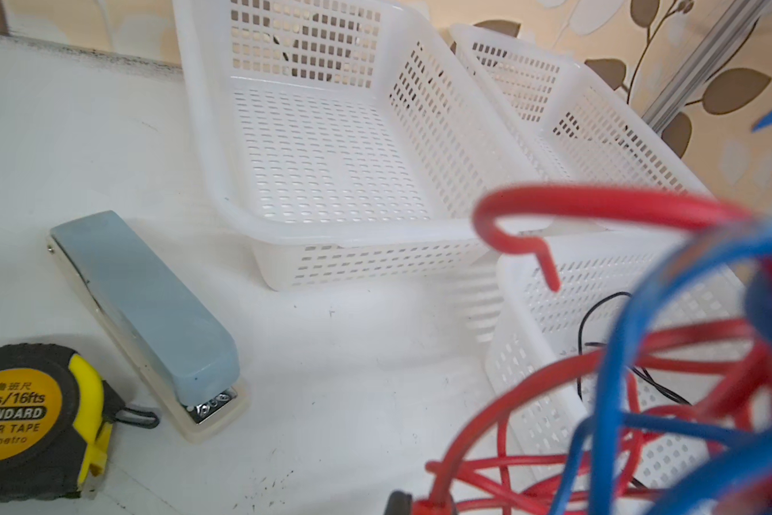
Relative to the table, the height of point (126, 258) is 0.056 metres.
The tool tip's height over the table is 0.165 metres.
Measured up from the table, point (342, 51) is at 0.051 metres.
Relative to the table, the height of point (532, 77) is 0.071 metres.
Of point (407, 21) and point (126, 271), point (126, 271) is lower.
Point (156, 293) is 0.059 metres above the table.
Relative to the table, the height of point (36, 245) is 0.000 metres.
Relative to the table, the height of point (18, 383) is 0.037 metres.
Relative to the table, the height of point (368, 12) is 0.092 metres.
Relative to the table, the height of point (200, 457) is 0.000 metres.
